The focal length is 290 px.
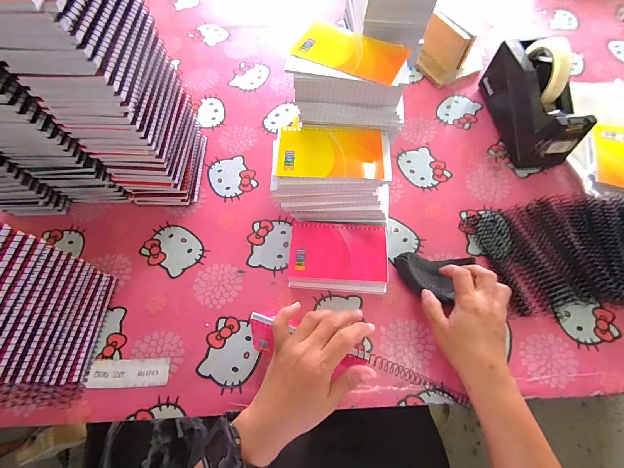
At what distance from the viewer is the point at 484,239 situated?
1.403ft

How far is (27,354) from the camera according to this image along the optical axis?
0.29 metres

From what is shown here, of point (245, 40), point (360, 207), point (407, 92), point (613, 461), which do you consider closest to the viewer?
point (360, 207)

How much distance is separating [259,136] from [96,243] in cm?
31.0

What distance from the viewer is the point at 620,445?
1.01 m

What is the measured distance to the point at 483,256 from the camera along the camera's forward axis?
1.383 feet

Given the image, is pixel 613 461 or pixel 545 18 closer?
pixel 545 18

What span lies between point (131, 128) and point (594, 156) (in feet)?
2.28

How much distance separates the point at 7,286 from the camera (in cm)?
26.9

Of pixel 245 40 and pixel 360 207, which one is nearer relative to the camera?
pixel 360 207

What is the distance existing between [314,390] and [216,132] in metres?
0.45

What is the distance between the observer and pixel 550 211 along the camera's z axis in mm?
443

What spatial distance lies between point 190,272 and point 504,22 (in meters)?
0.84

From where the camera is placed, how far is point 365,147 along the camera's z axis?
0.37 metres

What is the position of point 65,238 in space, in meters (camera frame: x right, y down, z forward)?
(-0.373, 0.006, 0.444)

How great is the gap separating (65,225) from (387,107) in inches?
19.71

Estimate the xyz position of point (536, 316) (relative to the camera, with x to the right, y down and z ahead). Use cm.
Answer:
(29.0, 10.6, 37.9)

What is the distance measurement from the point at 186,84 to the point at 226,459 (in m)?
0.61

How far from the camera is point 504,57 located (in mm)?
484

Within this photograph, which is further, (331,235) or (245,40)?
(245,40)

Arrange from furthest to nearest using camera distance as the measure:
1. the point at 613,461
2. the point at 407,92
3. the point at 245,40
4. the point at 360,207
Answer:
the point at 613,461 → the point at 245,40 → the point at 407,92 → the point at 360,207

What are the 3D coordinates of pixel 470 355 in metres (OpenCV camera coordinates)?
(0.166, 0.128, 0.308)

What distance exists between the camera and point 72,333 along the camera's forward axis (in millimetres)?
345
